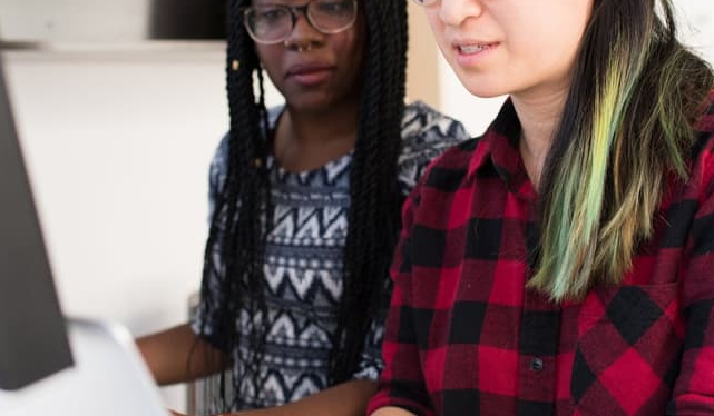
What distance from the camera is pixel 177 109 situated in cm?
214

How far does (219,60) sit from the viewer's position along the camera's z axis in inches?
85.0

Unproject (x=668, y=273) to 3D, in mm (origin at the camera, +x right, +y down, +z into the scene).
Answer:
(275, 57, 971)

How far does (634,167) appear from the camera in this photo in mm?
995

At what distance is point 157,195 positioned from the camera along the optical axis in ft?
6.98

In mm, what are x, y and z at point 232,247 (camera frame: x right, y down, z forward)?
(-187, 59, 1626)

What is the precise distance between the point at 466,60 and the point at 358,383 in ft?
1.65

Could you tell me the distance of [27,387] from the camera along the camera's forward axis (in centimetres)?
38

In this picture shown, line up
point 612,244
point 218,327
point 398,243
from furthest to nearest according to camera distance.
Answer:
point 218,327
point 398,243
point 612,244

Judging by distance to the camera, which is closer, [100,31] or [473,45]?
[473,45]

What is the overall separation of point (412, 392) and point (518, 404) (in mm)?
160

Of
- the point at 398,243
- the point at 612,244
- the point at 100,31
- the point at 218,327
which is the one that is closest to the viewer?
the point at 612,244

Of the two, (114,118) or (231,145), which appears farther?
(114,118)

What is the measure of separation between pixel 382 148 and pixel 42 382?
1158mm

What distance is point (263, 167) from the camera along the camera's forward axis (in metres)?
1.63

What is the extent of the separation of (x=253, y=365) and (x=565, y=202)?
26.9 inches

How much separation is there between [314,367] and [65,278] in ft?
2.32

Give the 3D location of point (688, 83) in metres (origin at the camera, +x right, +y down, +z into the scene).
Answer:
(0.31, -0.12, 1.03)

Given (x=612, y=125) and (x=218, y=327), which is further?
(x=218, y=327)

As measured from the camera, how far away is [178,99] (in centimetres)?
213

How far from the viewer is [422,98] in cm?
212

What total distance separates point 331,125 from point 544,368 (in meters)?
0.65

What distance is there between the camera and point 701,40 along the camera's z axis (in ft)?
9.92
